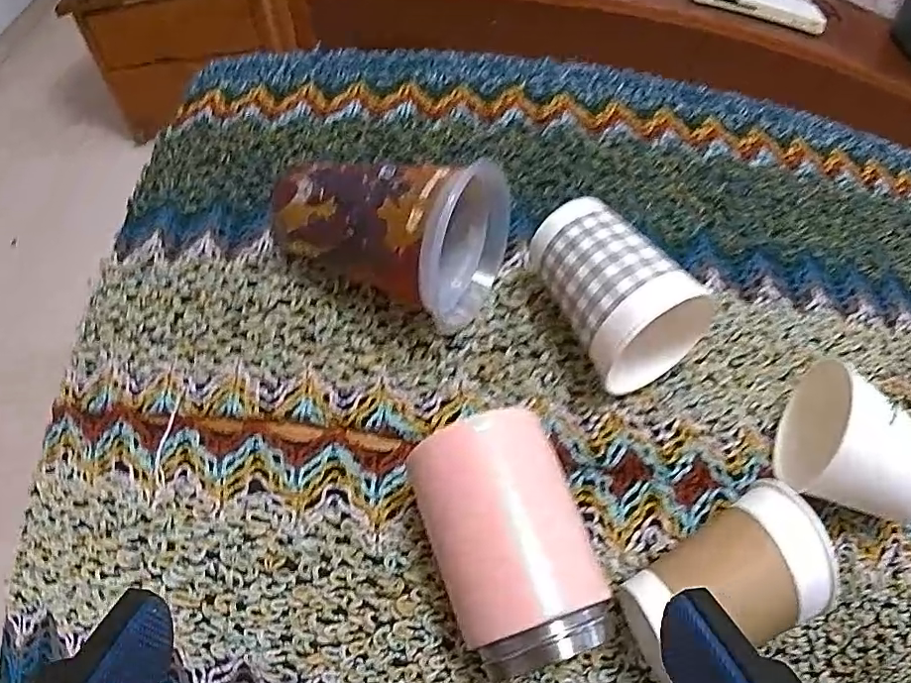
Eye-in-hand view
If this picture were rotated 90 degrees counterclockwise, which of the pink steel tumbler at x=507, y=539 or the dark leaf-patterned tumbler at x=390, y=234 would be further left? Answer: the dark leaf-patterned tumbler
In a horizontally flipped copy of this photo, is the white paper cup at x=859, y=445 to the left or right of the pink steel tumbler at x=507, y=539? Answer: left
Suppose a bug flipped the camera feed horizontally. Would the checked paper cup at x=615, y=285 then show up to the left or right of the dark leaf-patterned tumbler at x=390, y=234? Answer: left
Suppose the image were accidentally flipped horizontally. Would the white paper cup at x=859, y=445 then show up to the left or right of the checked paper cup at x=615, y=285? Answer: left
Would pulling the side cabinet at x=182, y=8 to the right bring it closer to the centre of the photo? Answer: yes
